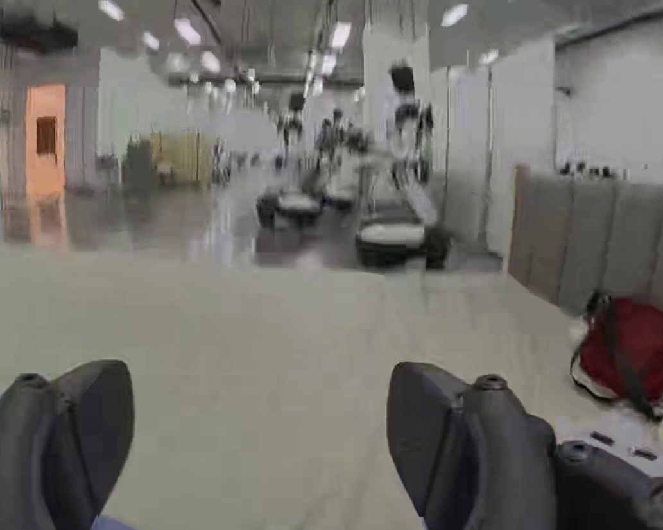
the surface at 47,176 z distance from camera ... 583.9 cm
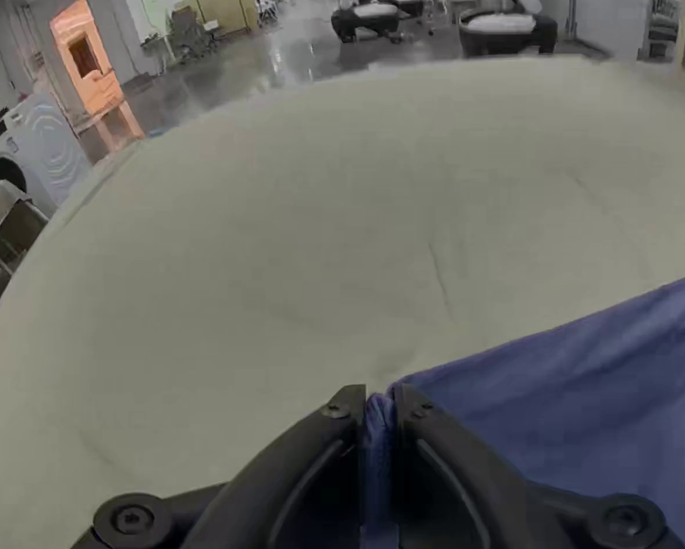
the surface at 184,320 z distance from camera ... 32.4 cm
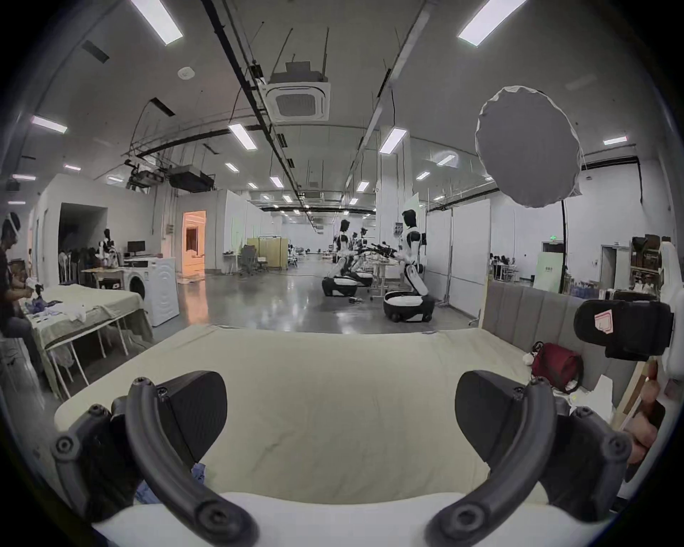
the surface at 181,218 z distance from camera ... 586.2 cm
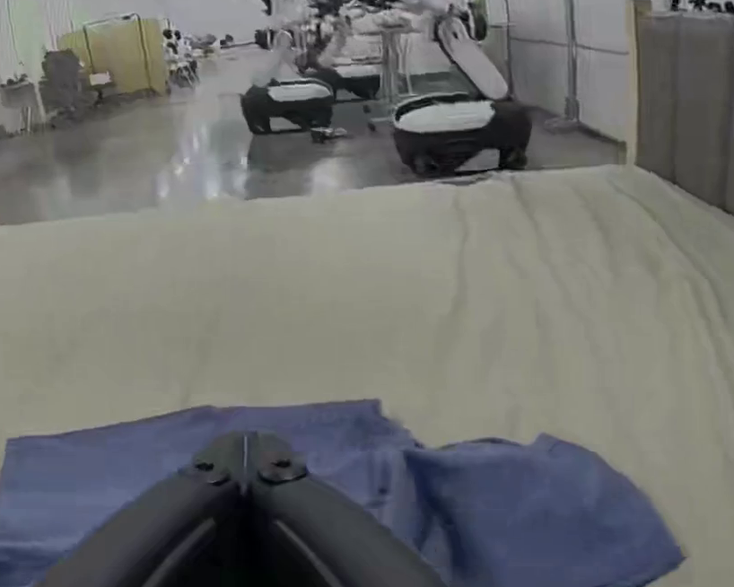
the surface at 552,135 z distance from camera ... 309.6 cm
